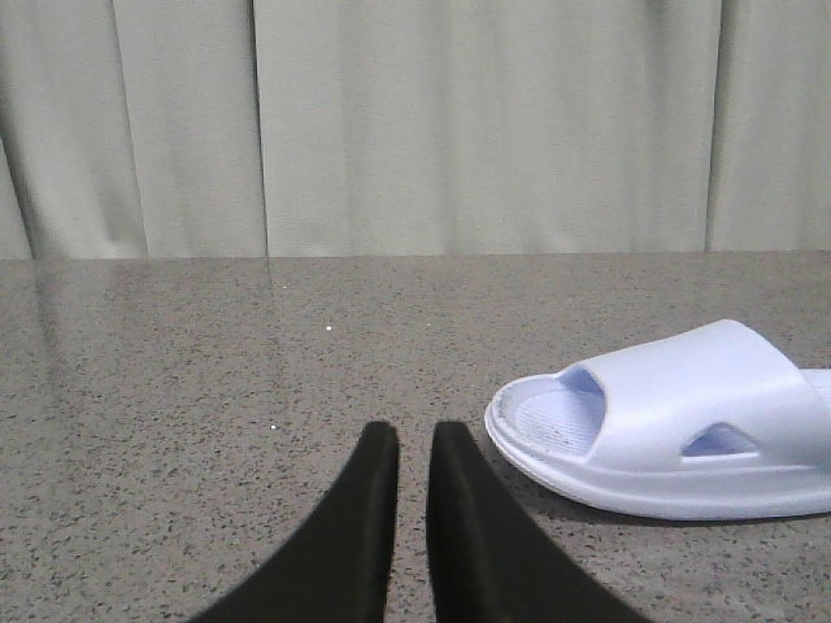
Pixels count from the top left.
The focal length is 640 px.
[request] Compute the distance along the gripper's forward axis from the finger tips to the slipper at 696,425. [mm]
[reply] Approximately 119 mm.
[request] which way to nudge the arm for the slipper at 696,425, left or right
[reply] Right.
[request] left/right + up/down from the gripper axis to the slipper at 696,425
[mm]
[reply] Right by 112 mm and down by 68 mm.
